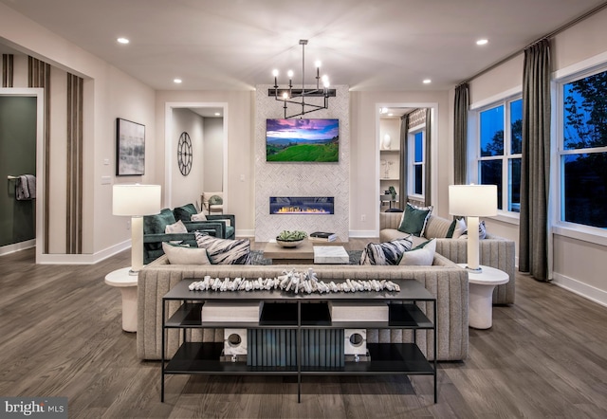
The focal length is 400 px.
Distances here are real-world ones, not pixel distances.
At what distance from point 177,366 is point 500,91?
548cm

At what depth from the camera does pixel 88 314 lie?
345cm

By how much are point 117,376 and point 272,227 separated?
493cm

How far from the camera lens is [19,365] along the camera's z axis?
2494 millimetres

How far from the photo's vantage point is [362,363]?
7.24 ft

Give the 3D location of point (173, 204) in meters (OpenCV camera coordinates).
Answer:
(-2.56, -0.10, 7.86)

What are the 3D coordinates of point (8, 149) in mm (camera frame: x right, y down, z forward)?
(-4580, -934, 6203)

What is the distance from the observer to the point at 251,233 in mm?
7668

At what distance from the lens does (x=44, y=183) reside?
5.38 meters

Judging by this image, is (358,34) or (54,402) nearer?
(54,402)

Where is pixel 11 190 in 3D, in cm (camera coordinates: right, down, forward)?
(-453, -30, 622)

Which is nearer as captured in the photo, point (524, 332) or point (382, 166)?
point (524, 332)

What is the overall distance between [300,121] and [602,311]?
5.10m

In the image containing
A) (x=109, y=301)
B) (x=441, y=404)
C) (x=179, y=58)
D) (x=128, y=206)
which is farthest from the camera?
(x=179, y=58)

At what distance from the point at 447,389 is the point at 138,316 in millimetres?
1878

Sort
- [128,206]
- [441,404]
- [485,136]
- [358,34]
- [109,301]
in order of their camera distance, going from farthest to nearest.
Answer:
[485,136]
[358,34]
[109,301]
[128,206]
[441,404]

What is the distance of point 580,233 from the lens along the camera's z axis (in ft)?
13.4

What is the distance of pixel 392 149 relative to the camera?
10234 millimetres

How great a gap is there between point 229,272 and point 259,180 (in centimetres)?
484

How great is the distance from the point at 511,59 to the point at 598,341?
12.7 ft

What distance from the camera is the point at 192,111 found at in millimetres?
9469

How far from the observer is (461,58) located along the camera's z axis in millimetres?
5402

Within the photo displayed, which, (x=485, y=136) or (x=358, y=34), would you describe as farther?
(x=485, y=136)
